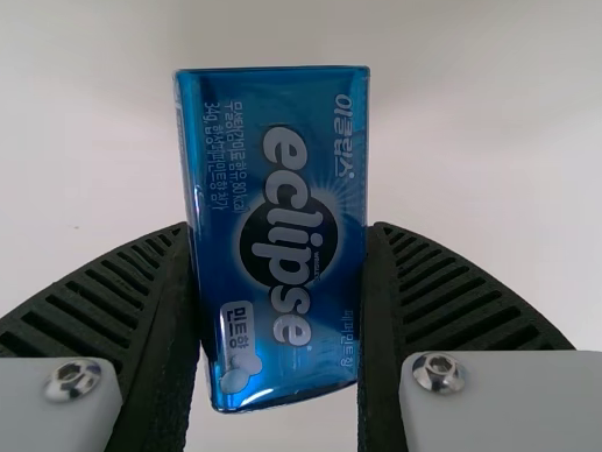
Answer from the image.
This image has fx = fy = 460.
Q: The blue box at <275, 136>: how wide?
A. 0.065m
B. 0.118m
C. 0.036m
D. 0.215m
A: C.
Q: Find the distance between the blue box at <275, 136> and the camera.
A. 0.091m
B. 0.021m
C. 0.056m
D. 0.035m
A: A.
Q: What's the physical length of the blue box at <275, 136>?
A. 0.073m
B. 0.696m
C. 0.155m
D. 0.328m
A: A.
